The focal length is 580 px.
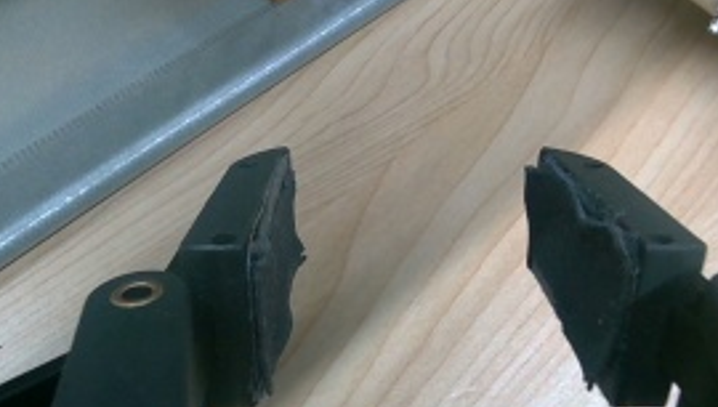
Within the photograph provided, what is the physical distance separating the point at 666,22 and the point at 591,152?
0.241 ft

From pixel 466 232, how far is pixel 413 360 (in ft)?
0.148

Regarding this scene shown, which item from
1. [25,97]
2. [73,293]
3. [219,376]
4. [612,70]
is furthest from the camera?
[612,70]

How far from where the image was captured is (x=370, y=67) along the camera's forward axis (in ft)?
0.692

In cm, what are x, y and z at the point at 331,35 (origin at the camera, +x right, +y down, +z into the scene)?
(-1.0, -6.1, 21.2)

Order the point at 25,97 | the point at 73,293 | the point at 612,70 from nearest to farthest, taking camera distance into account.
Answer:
the point at 73,293
the point at 25,97
the point at 612,70

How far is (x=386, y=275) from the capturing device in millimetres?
181

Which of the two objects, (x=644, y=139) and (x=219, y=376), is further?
(x=644, y=139)

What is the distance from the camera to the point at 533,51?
0.219 meters

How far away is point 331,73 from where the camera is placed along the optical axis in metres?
0.209

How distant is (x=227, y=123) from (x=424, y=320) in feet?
0.305

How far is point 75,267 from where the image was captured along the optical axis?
17.6 cm

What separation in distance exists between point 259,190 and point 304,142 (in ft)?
0.335

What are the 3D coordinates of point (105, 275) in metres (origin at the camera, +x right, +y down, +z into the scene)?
(-0.076, 0.022, 0.175)

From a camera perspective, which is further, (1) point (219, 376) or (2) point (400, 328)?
(2) point (400, 328)

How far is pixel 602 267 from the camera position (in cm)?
8.5

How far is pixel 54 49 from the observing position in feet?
0.666

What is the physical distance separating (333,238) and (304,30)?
80mm

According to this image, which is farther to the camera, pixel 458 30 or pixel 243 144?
pixel 458 30

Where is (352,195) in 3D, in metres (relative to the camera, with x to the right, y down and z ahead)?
(-0.002, -0.003, 0.191)

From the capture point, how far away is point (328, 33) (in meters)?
0.212

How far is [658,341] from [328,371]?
0.106 m

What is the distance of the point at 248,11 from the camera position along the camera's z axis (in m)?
0.215
